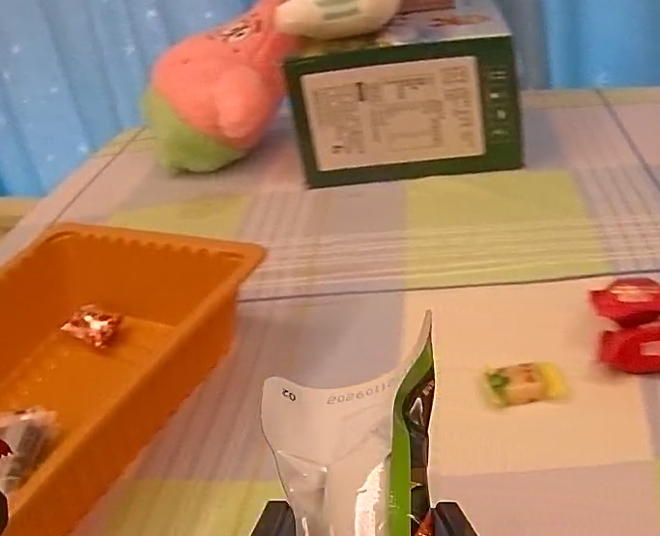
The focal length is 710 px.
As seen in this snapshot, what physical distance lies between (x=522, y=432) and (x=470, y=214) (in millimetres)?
248

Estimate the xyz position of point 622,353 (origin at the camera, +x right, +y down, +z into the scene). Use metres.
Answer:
(0.170, 0.048, 0.394)

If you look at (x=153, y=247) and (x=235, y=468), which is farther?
(x=153, y=247)

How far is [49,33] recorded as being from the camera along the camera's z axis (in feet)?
4.086

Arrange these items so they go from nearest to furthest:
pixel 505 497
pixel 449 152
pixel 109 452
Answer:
pixel 505 497
pixel 109 452
pixel 449 152

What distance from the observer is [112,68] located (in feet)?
4.001

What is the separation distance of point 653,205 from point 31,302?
1.666 feet

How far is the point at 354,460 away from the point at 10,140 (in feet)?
4.930

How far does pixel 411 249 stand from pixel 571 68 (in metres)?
0.508

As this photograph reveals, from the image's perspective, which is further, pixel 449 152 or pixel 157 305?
pixel 449 152

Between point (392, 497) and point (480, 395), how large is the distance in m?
0.290

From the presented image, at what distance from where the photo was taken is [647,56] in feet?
2.850

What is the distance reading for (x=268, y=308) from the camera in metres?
0.529

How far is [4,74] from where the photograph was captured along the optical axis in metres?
1.342

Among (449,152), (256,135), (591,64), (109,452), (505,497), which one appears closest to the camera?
(505,497)

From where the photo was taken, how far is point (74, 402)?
1.558 ft

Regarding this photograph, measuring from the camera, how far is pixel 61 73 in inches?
51.19

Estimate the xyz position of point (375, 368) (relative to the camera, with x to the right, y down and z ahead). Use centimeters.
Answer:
(2.8, 6.3, 45.0)

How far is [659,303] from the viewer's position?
0.398 metres

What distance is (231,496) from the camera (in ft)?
1.244

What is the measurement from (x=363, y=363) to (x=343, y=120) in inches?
10.65

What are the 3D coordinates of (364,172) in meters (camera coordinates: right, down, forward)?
(0.032, -0.089, 0.666)
